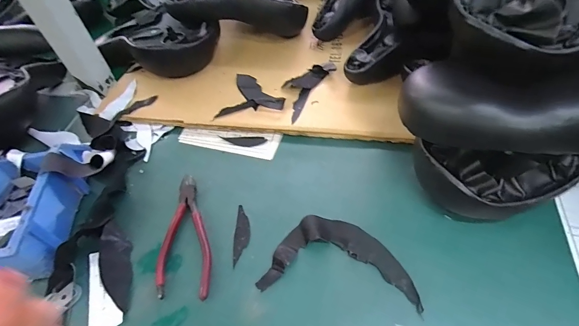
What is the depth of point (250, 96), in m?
0.499
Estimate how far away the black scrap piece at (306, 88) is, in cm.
51.0
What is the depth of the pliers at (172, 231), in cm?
37.2
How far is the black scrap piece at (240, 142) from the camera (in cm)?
46.4
